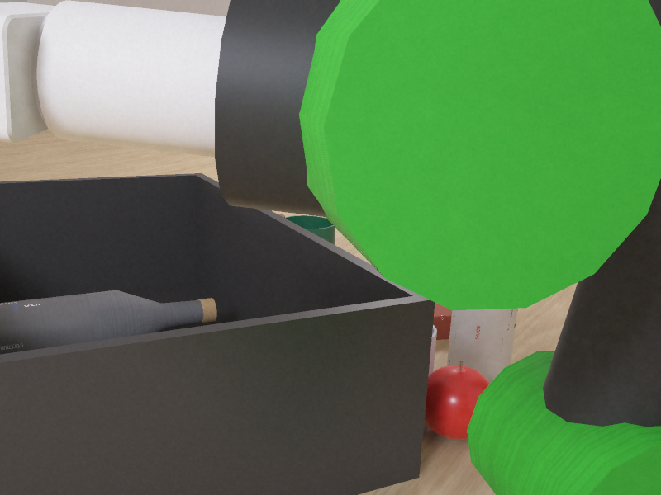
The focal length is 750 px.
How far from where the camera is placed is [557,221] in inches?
8.84

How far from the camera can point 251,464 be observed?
1.910 feet

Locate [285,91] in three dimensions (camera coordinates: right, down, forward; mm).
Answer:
(-14, -48, 230)

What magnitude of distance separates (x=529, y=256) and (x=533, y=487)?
228 mm

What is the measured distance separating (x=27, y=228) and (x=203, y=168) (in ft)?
3.71

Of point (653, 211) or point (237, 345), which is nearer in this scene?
point (653, 211)

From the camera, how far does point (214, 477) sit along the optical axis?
569 mm

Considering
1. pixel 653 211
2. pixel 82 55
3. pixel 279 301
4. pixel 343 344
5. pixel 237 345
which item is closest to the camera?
pixel 82 55

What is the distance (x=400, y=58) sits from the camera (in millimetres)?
200

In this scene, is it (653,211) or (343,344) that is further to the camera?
(343,344)

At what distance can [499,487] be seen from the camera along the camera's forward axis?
1.473 feet

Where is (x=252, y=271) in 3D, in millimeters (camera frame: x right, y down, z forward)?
(-99, 31, 949)

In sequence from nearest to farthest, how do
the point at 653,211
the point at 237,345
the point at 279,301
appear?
the point at 653,211 → the point at 237,345 → the point at 279,301

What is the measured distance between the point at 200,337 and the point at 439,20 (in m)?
0.38

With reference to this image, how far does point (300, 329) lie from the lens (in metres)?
0.57

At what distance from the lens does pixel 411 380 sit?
0.64 m

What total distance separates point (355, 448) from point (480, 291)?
43.3cm

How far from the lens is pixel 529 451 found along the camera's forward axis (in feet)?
1.37

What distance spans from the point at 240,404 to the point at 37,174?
156.7 centimetres

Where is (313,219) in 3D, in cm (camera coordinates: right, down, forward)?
(-2.7, -4.5, 119.1)

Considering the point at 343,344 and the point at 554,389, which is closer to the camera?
the point at 554,389

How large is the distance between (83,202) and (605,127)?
932mm

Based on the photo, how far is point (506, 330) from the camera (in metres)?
0.84
